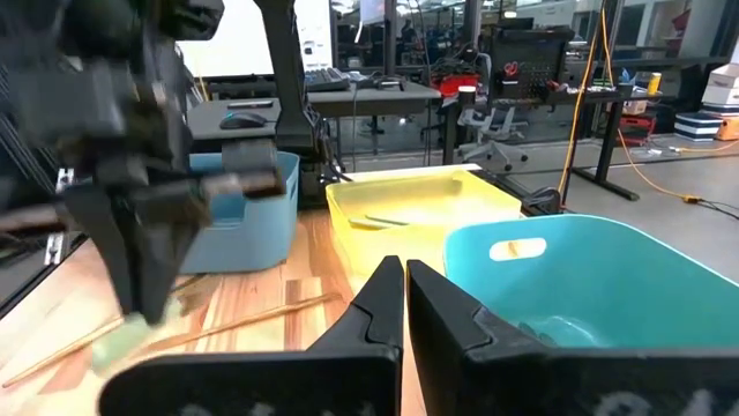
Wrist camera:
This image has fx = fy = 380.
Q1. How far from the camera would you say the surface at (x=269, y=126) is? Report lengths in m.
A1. Approximately 1.017m.

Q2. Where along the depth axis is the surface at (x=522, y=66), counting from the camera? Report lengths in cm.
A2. I'd say 215.4cm.

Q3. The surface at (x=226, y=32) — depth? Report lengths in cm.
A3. I'd say 264.8cm.

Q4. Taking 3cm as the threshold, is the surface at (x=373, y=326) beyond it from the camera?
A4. Yes

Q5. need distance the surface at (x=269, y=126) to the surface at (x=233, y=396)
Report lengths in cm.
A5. About 104.8cm.

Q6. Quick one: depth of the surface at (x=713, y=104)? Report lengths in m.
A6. Around 4.187m.

